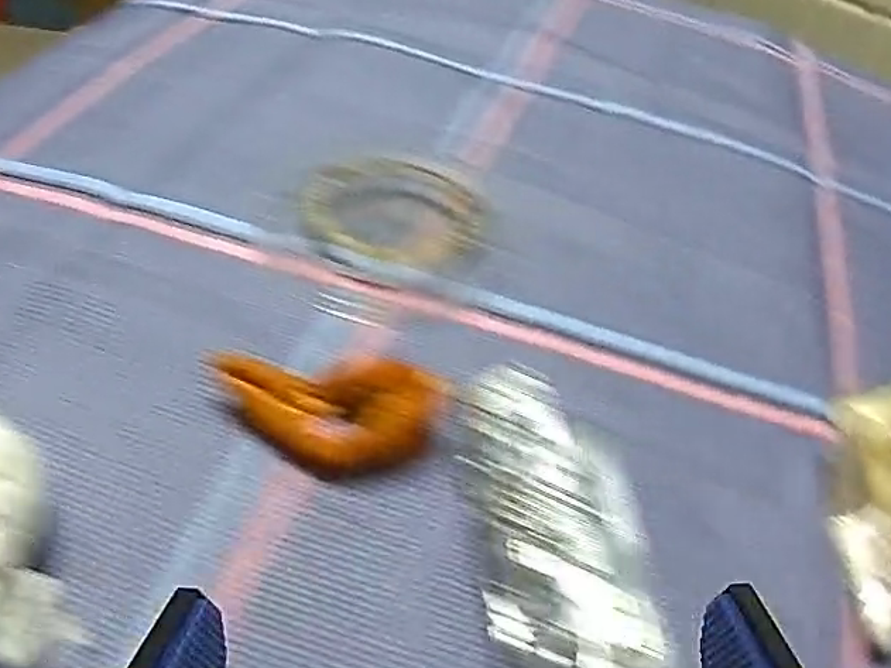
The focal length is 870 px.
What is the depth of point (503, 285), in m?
0.276
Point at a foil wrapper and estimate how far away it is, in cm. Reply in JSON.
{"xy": [559, 564], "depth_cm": 18.0}
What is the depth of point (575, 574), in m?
0.178
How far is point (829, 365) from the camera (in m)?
0.279
